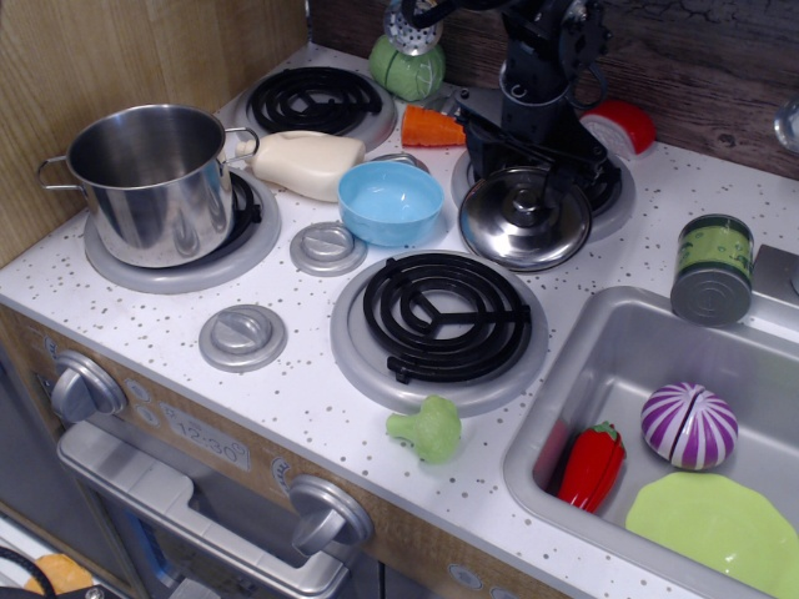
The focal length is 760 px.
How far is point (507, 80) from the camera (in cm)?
42.9
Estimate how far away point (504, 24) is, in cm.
40.6
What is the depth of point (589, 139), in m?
0.463
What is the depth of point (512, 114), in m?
0.454
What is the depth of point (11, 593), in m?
0.259
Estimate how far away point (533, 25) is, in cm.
34.3
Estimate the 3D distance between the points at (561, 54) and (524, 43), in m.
0.023
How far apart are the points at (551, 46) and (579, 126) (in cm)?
8.3
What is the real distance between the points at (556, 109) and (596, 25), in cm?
6.8
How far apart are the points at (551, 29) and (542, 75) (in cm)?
4.9
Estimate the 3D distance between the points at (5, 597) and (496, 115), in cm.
36.3
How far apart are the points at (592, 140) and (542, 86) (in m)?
0.066
